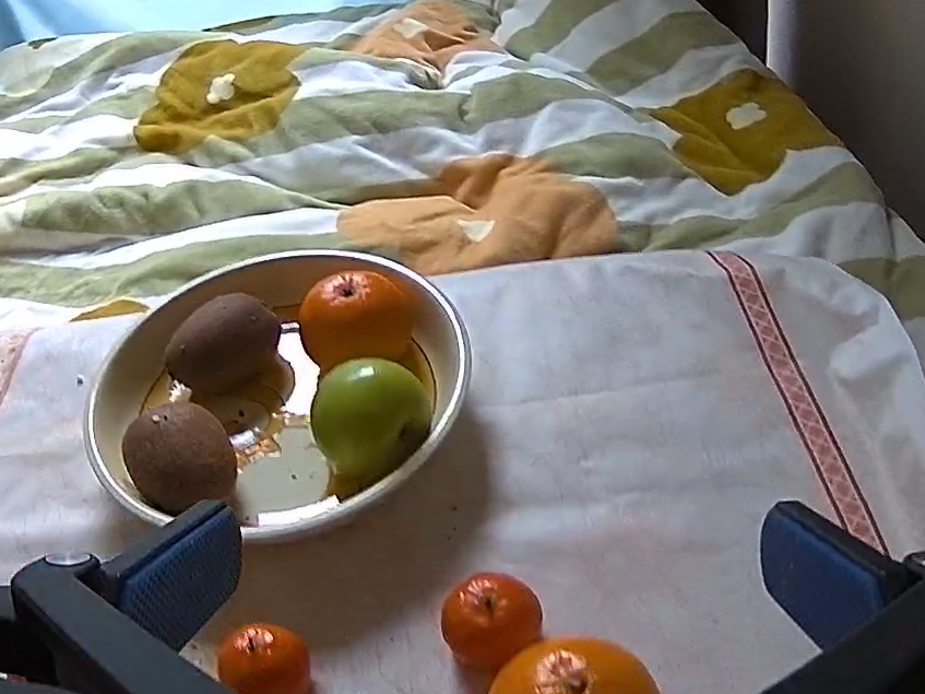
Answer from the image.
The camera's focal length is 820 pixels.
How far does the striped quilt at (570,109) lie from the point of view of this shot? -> Looks like 36.4 inches.
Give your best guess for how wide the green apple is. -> Best guess: 2.1 inches.
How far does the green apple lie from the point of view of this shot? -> The camera is 13.5 inches from the green apple.
